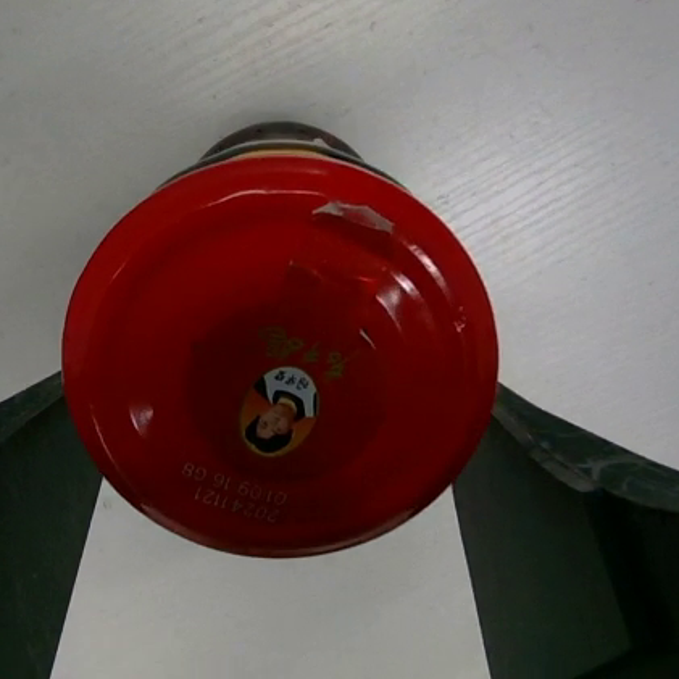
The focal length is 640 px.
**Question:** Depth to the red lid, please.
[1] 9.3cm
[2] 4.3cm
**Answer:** 1

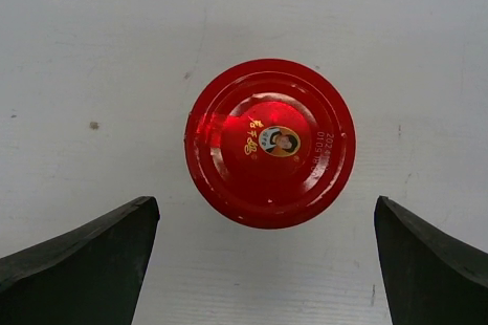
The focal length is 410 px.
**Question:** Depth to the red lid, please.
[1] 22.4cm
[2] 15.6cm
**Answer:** 2

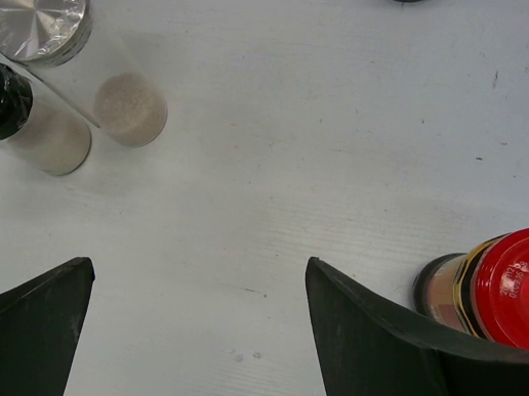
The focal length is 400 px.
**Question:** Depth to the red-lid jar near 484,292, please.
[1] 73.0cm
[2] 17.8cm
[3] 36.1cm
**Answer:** 2

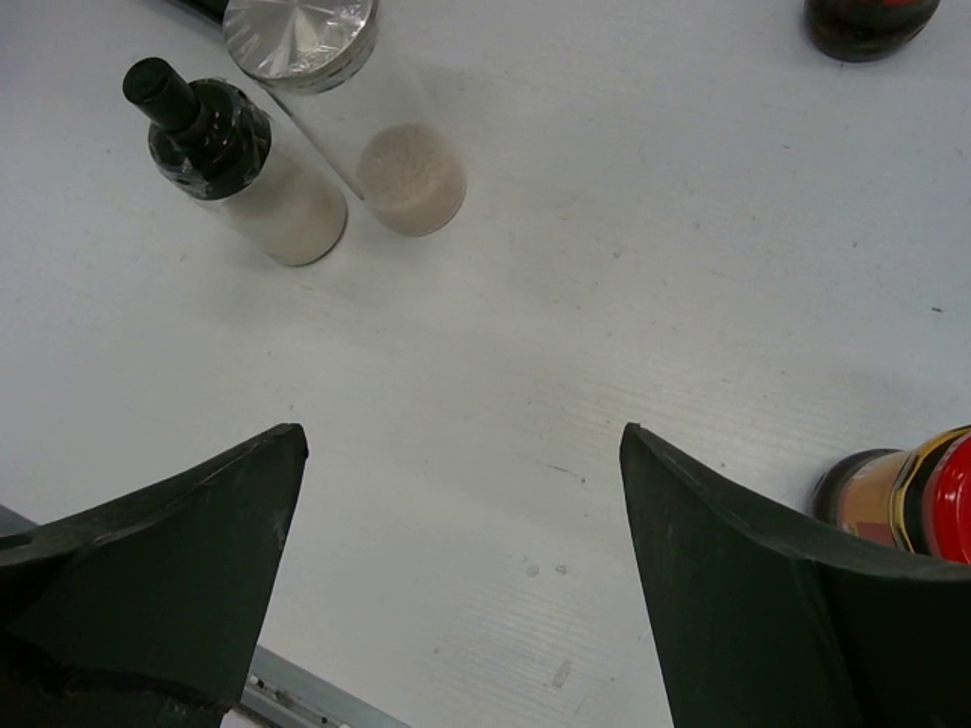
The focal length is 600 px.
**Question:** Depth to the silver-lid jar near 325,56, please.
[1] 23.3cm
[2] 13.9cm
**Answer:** 1

